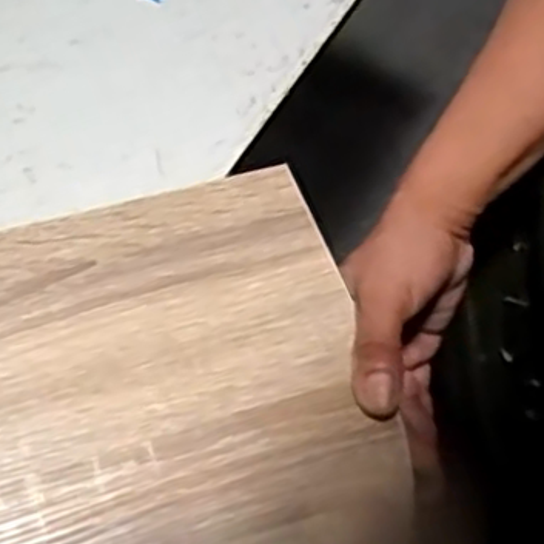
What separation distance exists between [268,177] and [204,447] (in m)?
0.146

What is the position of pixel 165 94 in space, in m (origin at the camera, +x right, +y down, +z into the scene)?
(-0.060, -0.101, 0.487)

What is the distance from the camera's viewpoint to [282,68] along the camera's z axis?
515 mm

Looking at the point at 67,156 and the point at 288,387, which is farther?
the point at 67,156

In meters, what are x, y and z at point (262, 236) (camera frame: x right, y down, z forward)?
(-0.005, -0.019, 0.444)

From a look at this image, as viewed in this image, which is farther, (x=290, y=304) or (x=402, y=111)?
(x=402, y=111)

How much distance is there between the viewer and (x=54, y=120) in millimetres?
464

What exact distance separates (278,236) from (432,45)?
1.543 metres

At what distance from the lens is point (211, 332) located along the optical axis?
413mm

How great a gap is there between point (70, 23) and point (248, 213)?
0.170m

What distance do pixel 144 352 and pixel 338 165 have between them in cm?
138.5

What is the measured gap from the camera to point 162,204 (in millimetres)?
440

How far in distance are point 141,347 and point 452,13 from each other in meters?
1.649

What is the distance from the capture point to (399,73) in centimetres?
185.7

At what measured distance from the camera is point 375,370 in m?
0.407

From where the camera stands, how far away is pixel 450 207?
1.449ft

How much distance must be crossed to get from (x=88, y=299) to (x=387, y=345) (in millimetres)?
139

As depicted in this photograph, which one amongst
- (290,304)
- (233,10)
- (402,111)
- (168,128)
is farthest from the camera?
(402,111)

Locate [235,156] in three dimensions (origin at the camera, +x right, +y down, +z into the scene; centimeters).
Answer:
(-2.0, -6.4, 48.0)

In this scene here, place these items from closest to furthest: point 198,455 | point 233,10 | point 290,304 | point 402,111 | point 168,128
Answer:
point 198,455 → point 290,304 → point 168,128 → point 233,10 → point 402,111

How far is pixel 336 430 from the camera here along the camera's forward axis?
404 mm

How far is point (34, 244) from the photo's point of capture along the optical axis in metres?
0.416

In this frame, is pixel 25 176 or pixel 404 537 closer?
pixel 404 537
